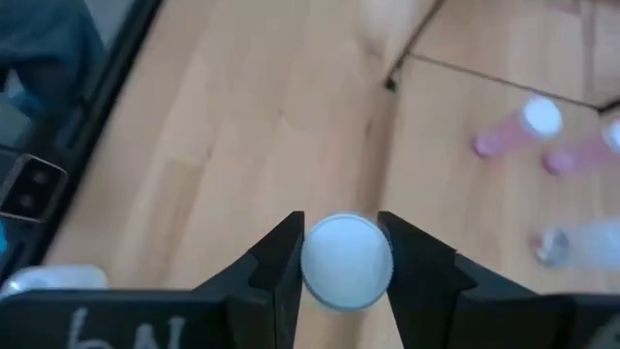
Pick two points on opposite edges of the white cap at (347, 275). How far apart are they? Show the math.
Real size ≈ 2.6 cm
Opposite edges: (347, 213), (347, 309)
Size in the image = 309 − 213 = 96 px
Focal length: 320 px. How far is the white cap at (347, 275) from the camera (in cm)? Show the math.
Distance from the camera = focal length × real size / size in the image = 320 × 2.6 / 96 = 8.7 cm
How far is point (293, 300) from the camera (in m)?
0.08
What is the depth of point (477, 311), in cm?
5.3
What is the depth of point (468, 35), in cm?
36.2
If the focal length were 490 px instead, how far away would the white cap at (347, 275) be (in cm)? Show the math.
Distance from the camera = focal length × real size / size in the image = 490 × 2.6 / 96 = 13.3 cm
